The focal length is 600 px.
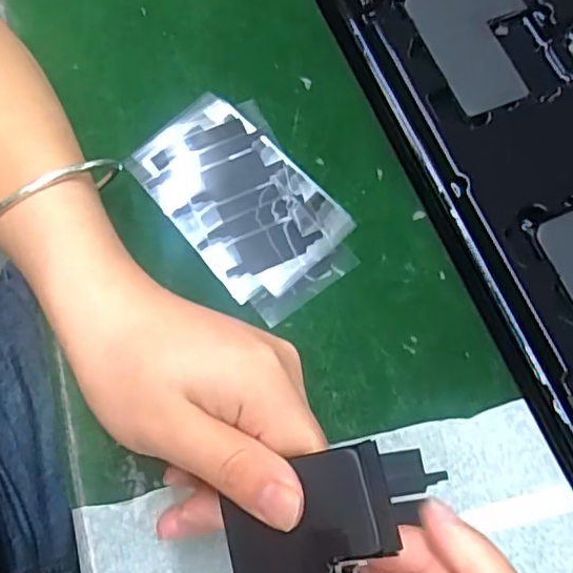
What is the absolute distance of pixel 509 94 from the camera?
0.30 metres

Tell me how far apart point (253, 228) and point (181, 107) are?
3.17 inches

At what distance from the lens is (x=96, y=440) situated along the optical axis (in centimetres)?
26.6

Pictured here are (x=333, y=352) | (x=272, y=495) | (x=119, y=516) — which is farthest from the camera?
(x=333, y=352)

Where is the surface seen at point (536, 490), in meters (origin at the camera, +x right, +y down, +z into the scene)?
(0.111, 0.090, 0.276)

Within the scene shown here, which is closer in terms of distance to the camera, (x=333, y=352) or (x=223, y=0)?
(x=333, y=352)

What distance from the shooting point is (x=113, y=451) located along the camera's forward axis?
0.27 meters

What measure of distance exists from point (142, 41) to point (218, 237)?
127mm

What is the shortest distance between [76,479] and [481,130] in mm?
245

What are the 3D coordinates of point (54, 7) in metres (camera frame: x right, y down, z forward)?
(-0.129, -0.155, 0.327)

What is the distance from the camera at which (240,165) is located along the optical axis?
309 millimetres

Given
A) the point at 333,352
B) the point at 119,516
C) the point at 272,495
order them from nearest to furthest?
the point at 272,495 < the point at 119,516 < the point at 333,352

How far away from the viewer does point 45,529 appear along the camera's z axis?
45.9 centimetres

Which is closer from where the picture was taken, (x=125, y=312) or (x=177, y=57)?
(x=125, y=312)

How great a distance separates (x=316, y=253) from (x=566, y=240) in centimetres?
11.5

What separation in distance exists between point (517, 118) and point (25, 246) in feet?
0.76

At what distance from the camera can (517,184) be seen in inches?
11.29

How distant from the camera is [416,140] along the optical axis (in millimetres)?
299

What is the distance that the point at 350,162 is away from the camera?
318 millimetres

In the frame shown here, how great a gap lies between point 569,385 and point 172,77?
0.25 metres

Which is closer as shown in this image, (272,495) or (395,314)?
(272,495)

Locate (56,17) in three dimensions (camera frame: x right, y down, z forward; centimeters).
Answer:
(-12.7, -14.9, 32.6)

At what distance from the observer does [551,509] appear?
0.900 ft
